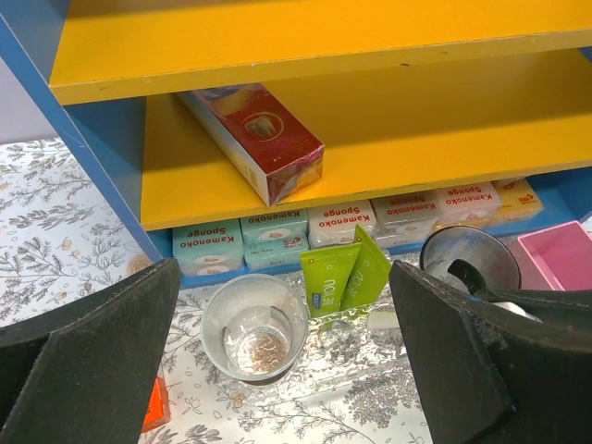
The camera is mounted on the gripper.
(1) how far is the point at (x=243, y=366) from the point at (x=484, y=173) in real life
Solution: 29.2 cm
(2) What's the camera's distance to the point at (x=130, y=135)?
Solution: 30.4 cm
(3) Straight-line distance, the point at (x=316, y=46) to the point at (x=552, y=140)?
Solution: 27.5 cm
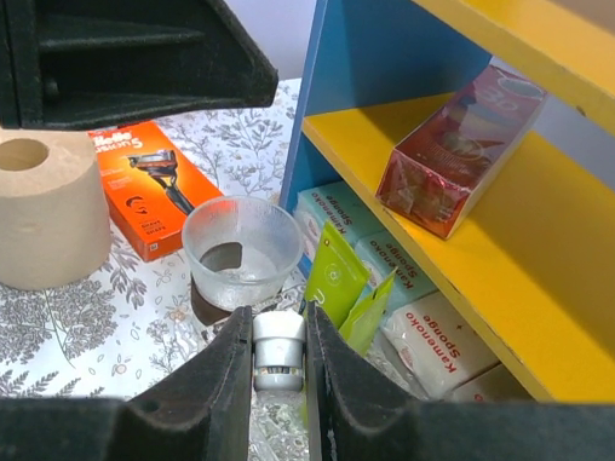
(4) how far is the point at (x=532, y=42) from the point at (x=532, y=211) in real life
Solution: 16.7 cm
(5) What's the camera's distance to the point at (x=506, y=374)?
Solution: 33.5 cm
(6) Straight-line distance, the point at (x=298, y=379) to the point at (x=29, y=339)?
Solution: 32.1 cm
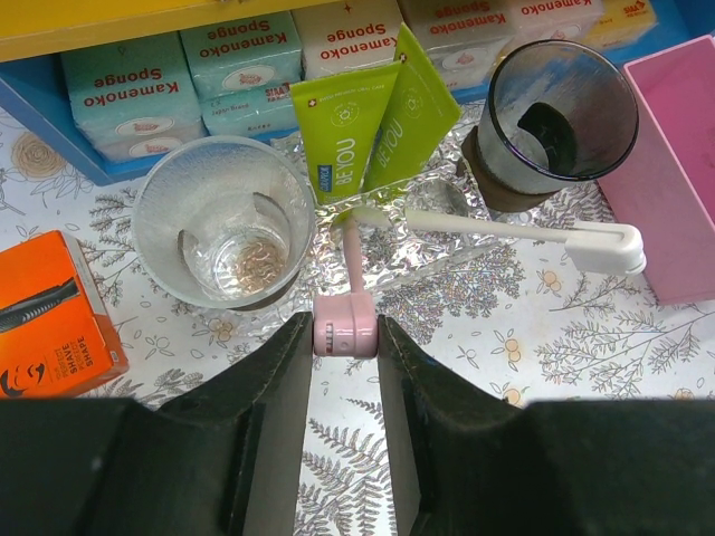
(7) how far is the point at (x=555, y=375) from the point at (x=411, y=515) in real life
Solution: 28.4 cm
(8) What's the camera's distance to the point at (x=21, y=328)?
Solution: 26.9 cm
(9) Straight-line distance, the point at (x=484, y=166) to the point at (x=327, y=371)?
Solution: 16.7 cm
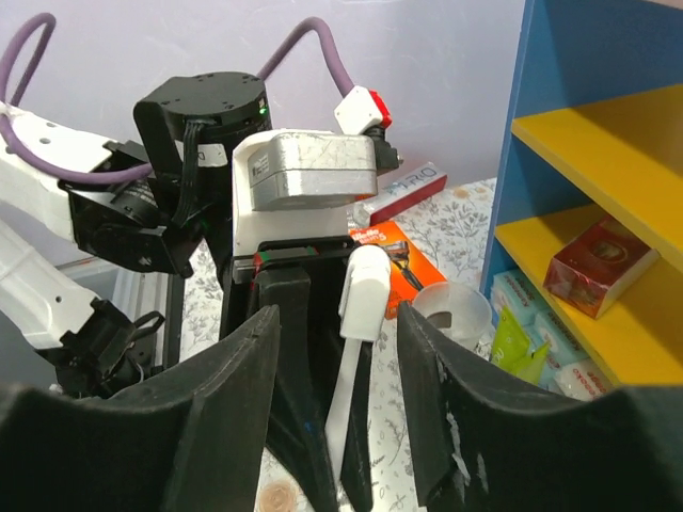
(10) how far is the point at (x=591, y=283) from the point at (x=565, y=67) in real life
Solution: 19.7 cm
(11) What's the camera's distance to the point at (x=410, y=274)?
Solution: 61.7 cm
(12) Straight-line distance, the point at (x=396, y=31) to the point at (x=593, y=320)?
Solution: 51.0 cm
